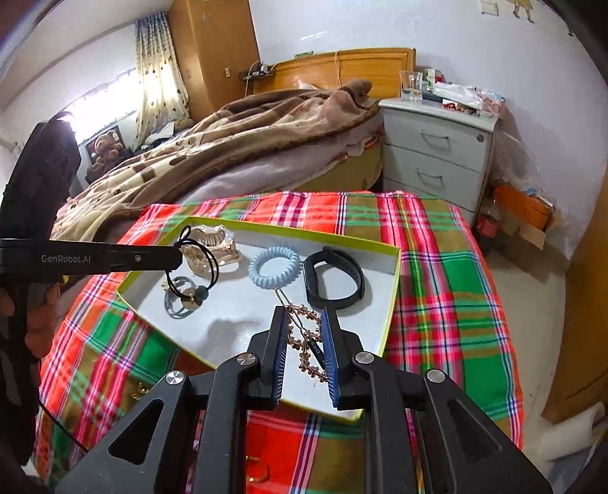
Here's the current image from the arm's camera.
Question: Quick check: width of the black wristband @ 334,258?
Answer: Around 5.2cm, I'd say.

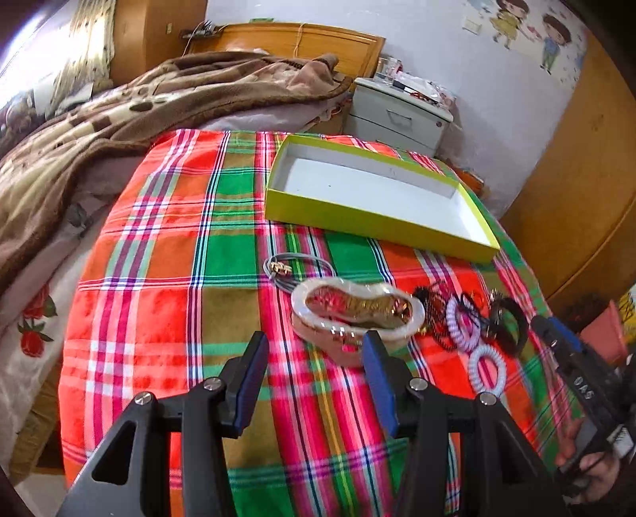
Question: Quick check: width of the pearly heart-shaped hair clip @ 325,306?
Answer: Around 5.6cm, I'd say.

